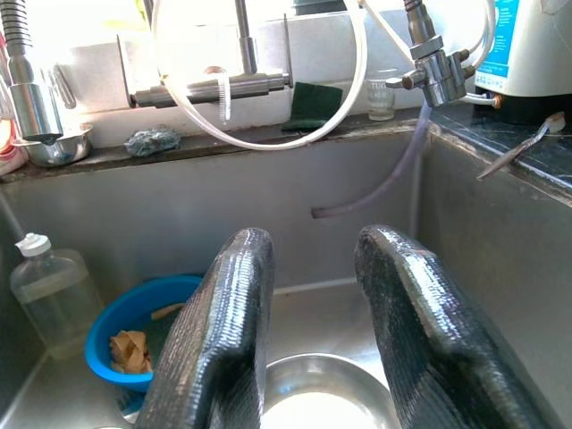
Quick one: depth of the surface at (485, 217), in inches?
Approximately 12.9 in.

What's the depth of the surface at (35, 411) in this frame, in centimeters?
Approximately 38.7 cm.

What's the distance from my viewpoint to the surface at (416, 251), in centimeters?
Approximately 7.4 cm.

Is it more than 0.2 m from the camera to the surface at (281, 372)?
yep

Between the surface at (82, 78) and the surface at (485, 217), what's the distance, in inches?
Around 18.9 in.

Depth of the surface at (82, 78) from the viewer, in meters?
0.434 m, roughly.

